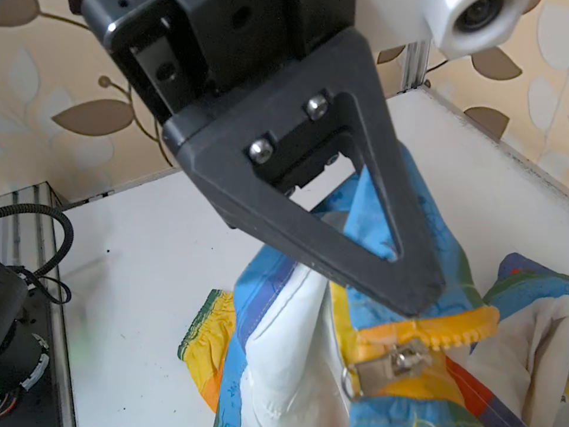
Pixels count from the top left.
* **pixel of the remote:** Not in this picture.
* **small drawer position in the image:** Not in the image.
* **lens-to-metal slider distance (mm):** 120
